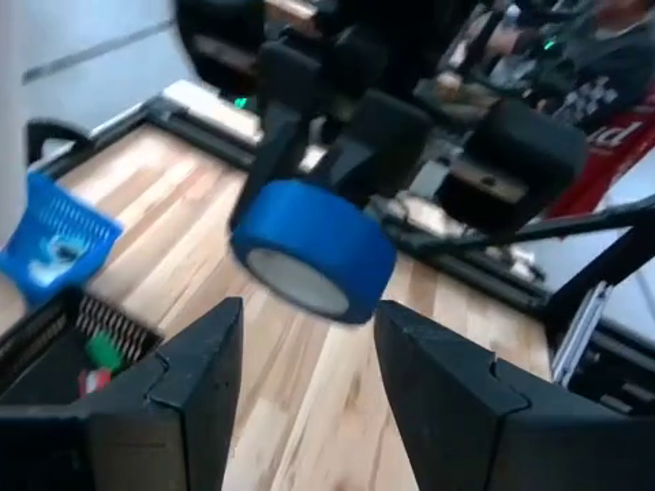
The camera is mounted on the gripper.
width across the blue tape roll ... 2 in.
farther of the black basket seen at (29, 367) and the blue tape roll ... The black basket.
